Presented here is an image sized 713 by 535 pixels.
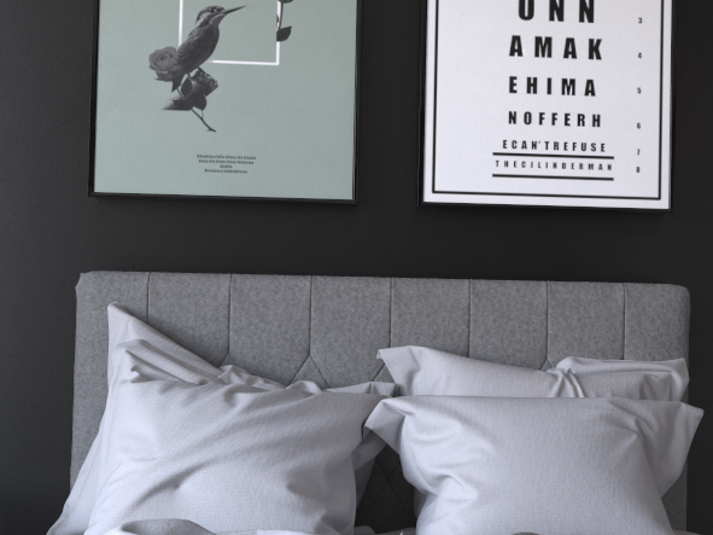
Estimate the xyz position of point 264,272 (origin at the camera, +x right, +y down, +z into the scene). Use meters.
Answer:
(-0.27, 0.01, 3.25)

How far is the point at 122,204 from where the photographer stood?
10.7ft

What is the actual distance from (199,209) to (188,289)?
288 millimetres

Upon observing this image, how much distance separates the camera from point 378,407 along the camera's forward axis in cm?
275

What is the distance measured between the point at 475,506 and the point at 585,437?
0.33 m

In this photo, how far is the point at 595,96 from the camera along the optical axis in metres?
3.24

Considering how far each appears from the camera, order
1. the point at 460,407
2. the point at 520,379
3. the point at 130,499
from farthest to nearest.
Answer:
1. the point at 520,379
2. the point at 460,407
3. the point at 130,499

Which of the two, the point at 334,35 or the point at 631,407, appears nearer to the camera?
the point at 631,407

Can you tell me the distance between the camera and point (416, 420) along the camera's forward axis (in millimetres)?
2689

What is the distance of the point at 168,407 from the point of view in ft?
8.61

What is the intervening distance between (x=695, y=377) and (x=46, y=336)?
1974 millimetres

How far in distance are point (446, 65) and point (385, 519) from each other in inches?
53.4

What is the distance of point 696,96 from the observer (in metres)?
3.30

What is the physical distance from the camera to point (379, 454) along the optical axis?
10.0 feet

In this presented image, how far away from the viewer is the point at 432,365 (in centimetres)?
296

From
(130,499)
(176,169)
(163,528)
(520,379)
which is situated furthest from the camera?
(176,169)

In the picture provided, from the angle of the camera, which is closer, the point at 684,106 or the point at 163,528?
the point at 163,528

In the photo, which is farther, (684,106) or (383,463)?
(684,106)

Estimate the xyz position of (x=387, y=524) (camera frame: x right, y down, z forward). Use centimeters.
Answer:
(9, 73, 305)

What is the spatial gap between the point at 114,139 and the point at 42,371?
2.35 feet

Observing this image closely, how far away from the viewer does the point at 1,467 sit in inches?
127

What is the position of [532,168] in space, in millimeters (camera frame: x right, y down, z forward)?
(536, -301, 3229)

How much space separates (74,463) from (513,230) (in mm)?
1456
